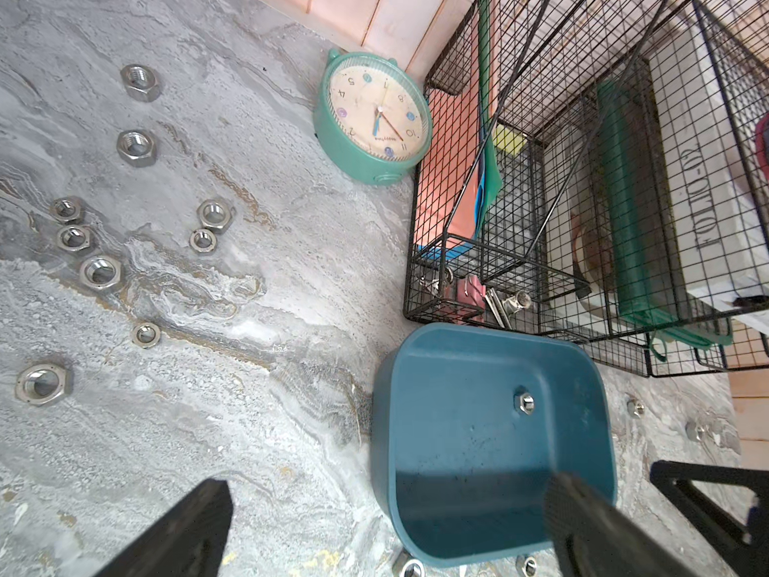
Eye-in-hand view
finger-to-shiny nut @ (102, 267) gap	26.5 centimeters
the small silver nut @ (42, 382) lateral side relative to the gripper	left
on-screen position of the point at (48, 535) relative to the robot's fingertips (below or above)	below
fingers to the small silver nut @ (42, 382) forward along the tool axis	10.7 centimeters
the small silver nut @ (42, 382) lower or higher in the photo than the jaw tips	higher
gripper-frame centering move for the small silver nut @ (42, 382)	left 22.3 centimeters / down 5.5 centimeters
